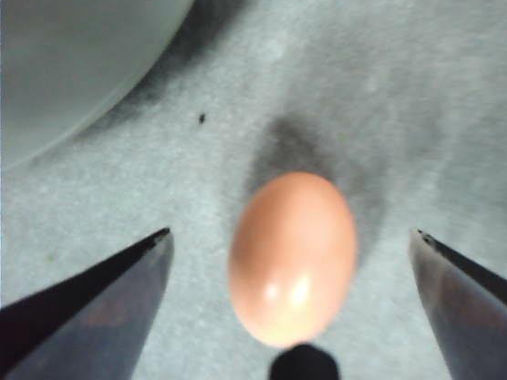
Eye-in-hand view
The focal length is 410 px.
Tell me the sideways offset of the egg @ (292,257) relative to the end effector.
0.2 cm to the left

